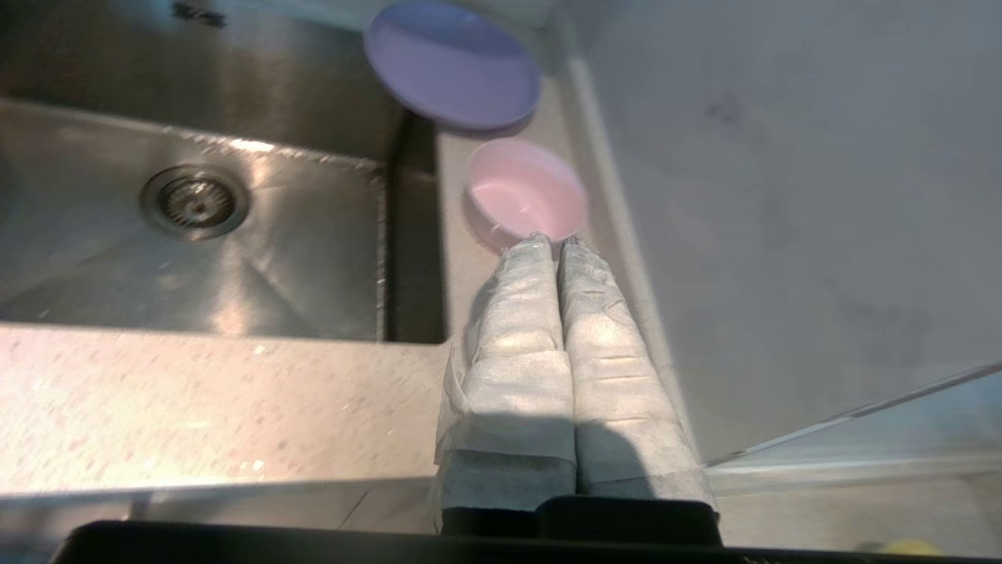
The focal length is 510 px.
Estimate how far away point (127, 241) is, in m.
0.602
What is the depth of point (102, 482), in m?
0.279
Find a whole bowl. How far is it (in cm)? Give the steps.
Position in the image: (526, 194)
Edge pixels: (467, 180), (587, 199)
Span in pixels = √((587 - 467)² + (199 - 180)²) = 121 px
Real span ≈ 12.4 cm
Depth = focal length × real span / span in pixels = 510 × 12.4 / 121 = 52.3 cm
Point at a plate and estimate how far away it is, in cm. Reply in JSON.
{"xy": [452, 63], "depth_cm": 59.8}
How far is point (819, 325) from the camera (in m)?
0.306
